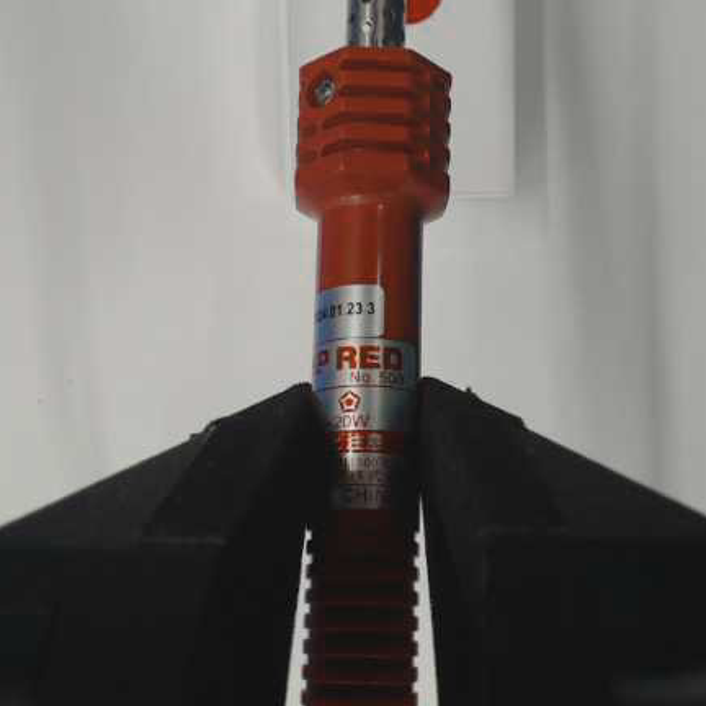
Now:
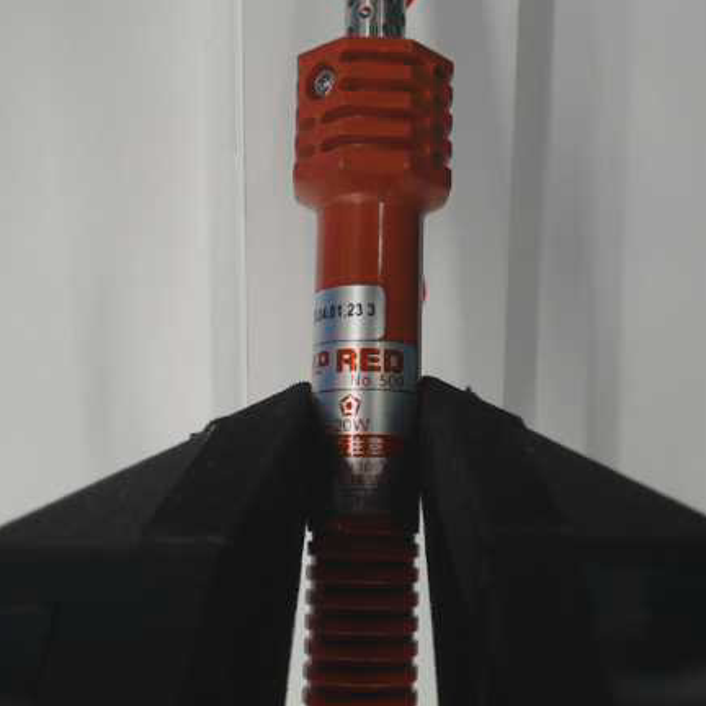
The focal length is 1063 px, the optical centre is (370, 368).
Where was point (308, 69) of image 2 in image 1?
moved
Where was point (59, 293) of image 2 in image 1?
[125, 16]
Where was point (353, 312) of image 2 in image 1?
moved
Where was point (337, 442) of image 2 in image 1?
moved
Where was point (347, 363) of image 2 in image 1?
moved
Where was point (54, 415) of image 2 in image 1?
[121, 127]
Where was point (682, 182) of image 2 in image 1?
out of view
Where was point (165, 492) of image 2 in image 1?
on the gripper
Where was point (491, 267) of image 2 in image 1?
out of view
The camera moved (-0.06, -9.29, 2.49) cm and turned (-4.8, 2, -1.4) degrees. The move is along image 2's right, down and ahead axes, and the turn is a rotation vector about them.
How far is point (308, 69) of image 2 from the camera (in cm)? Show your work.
In image 1: it moved, so can't triangulate
Depth by eye ≈ 15.5 cm
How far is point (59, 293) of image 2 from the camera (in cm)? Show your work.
In image 1: (125, 16)
Lens distortion: small
Without the rotation = (125, 16) rotated by (4.8, -2, 1.4) degrees = (87, -96)
Shift in y = -96 - 293 = -389 px
Pixels from centre = -96 - 368 = -464 px
Depth = (focal length * move down - pixels from centre * move ahead) / shift = (1063 * (-9.29) - (-464) * 2.49) / (-389) = (-9875.27 - (-1155.36)) / (-389) = -8719.91 / (-389) = 22.4 cm
